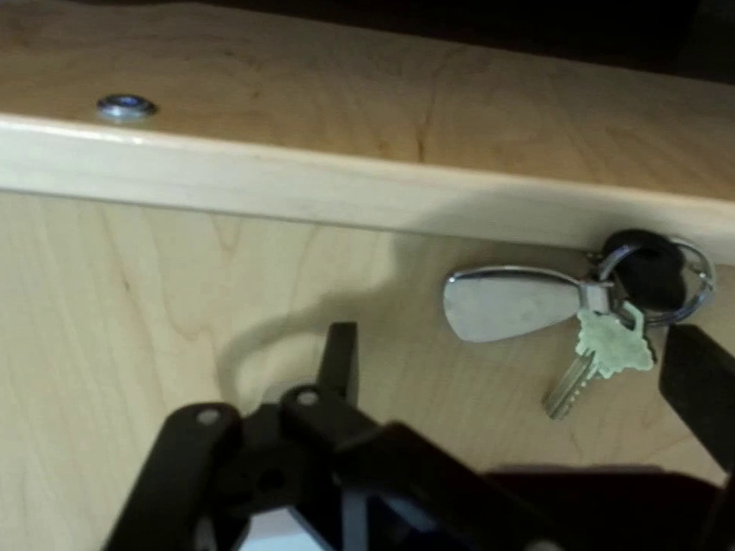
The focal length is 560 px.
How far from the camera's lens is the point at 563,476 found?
0.093 m

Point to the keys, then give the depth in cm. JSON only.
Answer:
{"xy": [615, 345], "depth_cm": 15.8}

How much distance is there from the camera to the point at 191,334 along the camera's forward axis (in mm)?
164

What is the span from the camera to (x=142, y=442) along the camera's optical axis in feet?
0.616

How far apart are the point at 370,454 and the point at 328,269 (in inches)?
2.77

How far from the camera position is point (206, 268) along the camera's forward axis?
0.499 feet

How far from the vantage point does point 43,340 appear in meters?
0.165

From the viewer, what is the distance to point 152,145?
13.3 cm

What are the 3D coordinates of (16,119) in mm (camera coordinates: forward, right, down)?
(131, -77, -34)

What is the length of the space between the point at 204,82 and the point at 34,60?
45 mm

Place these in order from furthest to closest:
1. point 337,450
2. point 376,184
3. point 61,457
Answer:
1. point 61,457
2. point 376,184
3. point 337,450

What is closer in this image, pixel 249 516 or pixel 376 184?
pixel 249 516

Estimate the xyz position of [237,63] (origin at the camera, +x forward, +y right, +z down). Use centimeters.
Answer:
(19.5, -4.4, -7.2)

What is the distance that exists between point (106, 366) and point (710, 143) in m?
0.210

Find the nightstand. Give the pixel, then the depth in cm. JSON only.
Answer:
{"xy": [96, 330], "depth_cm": 16.3}

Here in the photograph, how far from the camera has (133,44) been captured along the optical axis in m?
0.198

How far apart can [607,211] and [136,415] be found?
0.500ft

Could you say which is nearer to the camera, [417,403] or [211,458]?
[211,458]

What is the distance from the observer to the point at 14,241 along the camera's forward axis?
0.148 meters
